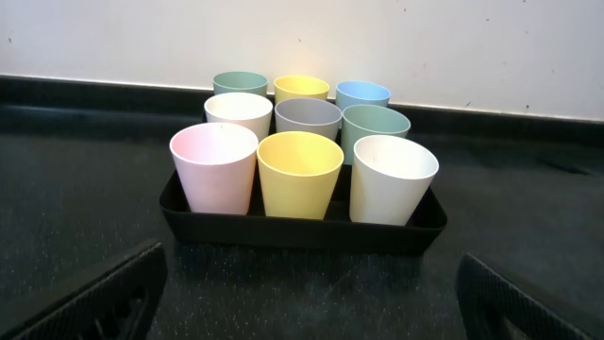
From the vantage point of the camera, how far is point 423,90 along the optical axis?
481 mm

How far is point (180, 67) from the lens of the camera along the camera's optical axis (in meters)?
0.466

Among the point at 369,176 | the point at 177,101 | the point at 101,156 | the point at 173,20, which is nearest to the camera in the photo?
the point at 369,176

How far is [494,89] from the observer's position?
480 millimetres

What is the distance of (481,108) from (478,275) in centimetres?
50.6

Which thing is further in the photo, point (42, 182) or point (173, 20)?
point (173, 20)

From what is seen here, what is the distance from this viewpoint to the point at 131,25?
0.436 m

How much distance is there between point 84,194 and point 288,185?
0.789ft

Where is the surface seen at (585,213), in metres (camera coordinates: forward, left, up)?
(0.370, -0.354, -0.053)

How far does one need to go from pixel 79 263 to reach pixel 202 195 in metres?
0.119

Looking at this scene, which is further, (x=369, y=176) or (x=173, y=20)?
(x=173, y=20)

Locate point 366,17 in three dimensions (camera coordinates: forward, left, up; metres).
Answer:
(0.425, -0.100, 0.214)

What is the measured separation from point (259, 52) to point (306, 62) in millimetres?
71

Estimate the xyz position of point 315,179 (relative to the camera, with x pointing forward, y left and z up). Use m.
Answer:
(0.244, -0.016, -0.007)

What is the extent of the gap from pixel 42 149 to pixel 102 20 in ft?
0.651

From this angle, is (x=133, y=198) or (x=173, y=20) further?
(x=173, y=20)

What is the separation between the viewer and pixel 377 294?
0.255 m

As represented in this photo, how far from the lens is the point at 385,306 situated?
9.68 inches

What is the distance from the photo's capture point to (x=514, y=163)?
1.527ft

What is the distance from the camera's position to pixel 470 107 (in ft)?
1.627

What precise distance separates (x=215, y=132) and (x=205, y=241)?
0.343 feet

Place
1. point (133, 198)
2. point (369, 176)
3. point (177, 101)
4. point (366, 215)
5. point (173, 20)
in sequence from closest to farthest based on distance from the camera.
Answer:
point (369, 176) < point (366, 215) < point (133, 198) < point (173, 20) < point (177, 101)

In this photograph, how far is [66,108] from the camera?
49.2 cm
